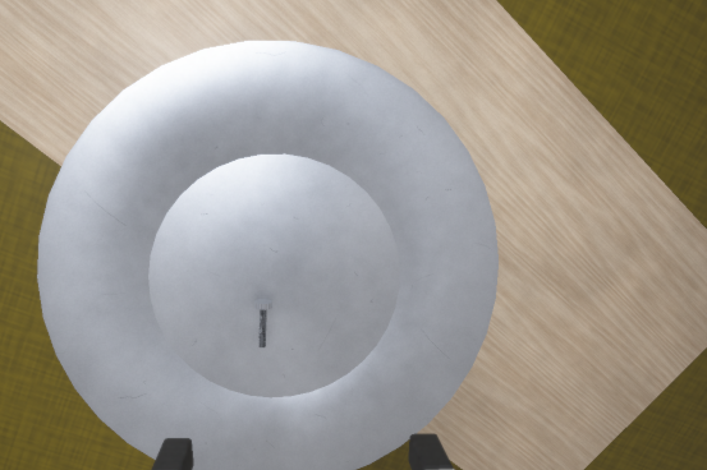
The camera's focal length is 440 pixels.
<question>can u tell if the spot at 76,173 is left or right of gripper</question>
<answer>left</answer>
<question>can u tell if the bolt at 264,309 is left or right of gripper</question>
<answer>left</answer>
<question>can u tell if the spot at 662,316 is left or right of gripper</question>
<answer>right</answer>
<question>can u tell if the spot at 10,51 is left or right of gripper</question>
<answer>left</answer>
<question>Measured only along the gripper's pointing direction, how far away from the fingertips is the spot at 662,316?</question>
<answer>approximately 13.1 cm</answer>
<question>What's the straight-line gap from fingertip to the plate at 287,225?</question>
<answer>approximately 12.4 cm</answer>
